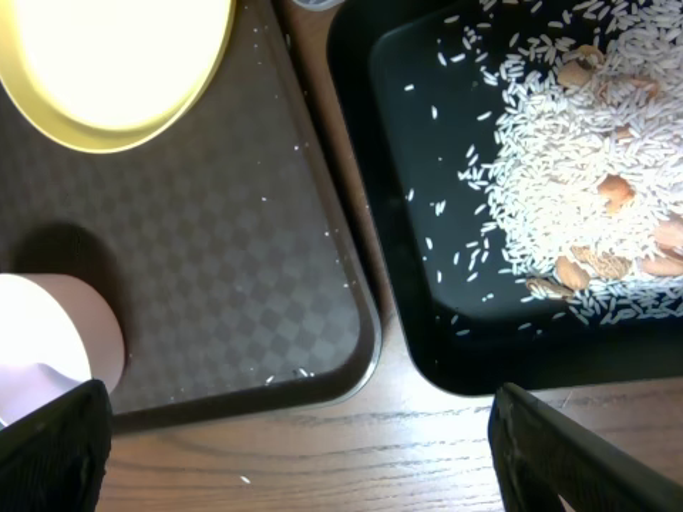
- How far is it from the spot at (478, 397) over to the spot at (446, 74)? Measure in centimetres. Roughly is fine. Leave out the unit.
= 15
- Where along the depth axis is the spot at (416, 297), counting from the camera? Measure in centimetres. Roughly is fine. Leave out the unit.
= 24
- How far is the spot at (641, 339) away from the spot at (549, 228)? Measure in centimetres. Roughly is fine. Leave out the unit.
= 6
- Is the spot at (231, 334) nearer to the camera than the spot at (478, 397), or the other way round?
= spot at (478, 397)
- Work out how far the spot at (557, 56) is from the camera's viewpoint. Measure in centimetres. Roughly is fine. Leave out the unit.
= 22
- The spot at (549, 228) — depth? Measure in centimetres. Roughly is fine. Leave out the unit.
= 23
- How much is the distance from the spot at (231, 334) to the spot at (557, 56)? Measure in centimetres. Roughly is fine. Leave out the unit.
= 23
